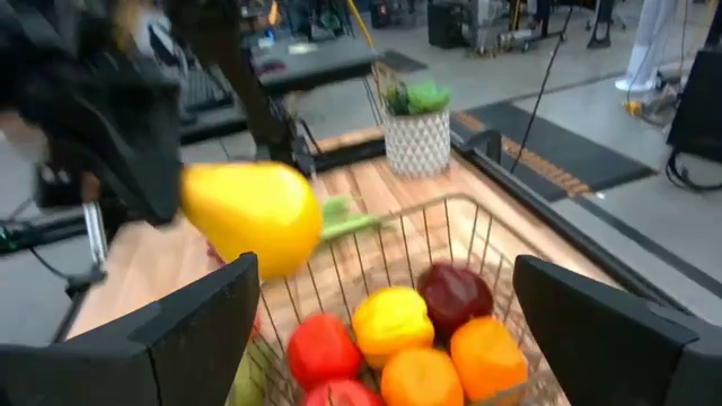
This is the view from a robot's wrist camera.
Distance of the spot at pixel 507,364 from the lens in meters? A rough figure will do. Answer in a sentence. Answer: I'd say 0.30 meters.
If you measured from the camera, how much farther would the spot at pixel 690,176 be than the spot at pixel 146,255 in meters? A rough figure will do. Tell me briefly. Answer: Roughly 1.24 meters.
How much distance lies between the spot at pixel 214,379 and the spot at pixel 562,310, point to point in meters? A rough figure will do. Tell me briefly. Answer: 0.08 meters
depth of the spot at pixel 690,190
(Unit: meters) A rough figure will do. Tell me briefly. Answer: Estimated at 1.83 meters.
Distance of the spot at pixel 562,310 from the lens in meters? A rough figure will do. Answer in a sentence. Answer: The spot at pixel 562,310 sits about 0.09 meters away.
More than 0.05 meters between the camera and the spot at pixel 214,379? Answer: Yep.
